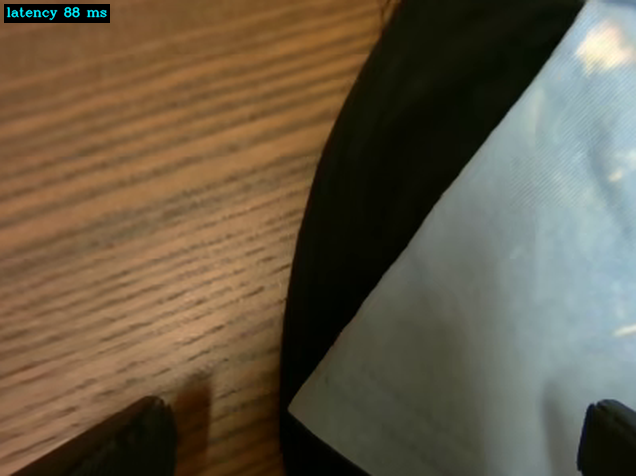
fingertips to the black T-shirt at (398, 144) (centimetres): 7
